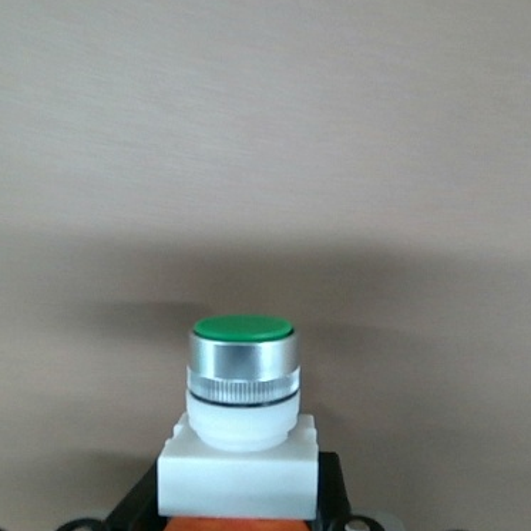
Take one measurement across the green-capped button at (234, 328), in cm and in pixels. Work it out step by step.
True size ≈ 2.3 cm
Opposite edges: (194, 328), (292, 328)
Size in pixels = 292 - 194 = 98 px
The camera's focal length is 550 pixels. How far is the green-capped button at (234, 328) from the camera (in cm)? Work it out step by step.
Distance from the camera = focal length * true size / size in pixels = 550 * 2.3 / 98 = 12.9 cm
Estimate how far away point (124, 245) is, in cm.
16.3
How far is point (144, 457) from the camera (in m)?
0.171
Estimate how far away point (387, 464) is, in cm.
17.3
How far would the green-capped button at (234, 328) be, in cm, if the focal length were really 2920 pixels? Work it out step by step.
Distance from the camera = focal length * true size / size in pixels = 2920 * 2.3 / 98 = 68.5 cm
